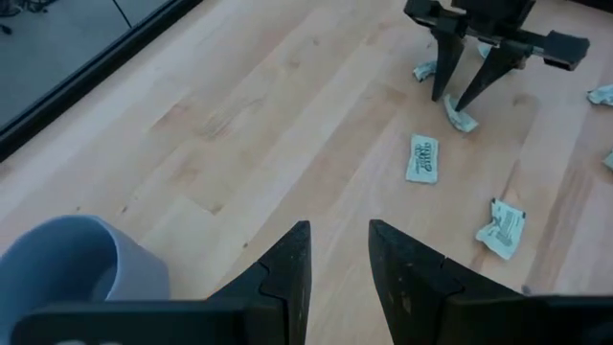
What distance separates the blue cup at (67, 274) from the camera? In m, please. about 0.250 m
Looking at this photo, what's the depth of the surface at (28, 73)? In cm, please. about 168.3 cm
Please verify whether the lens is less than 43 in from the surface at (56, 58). nope
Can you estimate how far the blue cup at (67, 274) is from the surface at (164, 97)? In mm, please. about 229 mm
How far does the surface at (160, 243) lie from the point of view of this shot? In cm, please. about 30.5 cm
